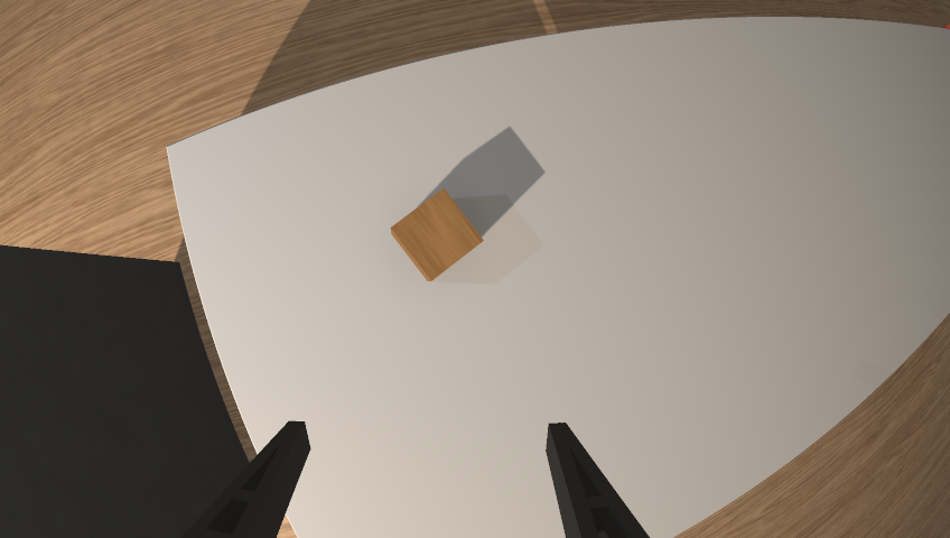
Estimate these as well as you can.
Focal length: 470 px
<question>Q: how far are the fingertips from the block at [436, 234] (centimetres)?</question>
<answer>~24.2cm</answer>
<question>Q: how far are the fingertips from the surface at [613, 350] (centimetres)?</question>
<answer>~33.7cm</answer>
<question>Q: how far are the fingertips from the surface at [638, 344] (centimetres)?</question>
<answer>~35.2cm</answer>
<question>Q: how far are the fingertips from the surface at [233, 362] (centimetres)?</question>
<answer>~32.0cm</answer>
